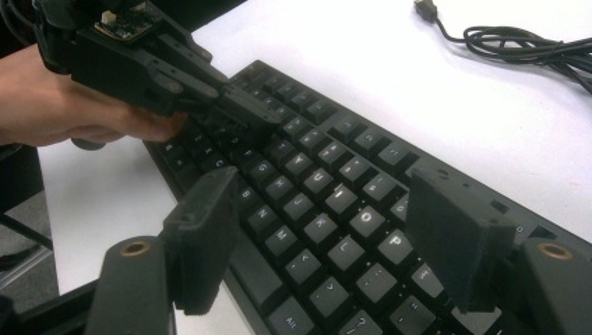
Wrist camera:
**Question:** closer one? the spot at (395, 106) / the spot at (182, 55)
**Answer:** the spot at (182, 55)

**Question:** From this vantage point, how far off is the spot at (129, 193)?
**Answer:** 0.240 metres

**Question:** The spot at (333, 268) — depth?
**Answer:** 0.143 metres

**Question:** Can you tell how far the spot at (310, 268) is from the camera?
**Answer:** 0.143 metres

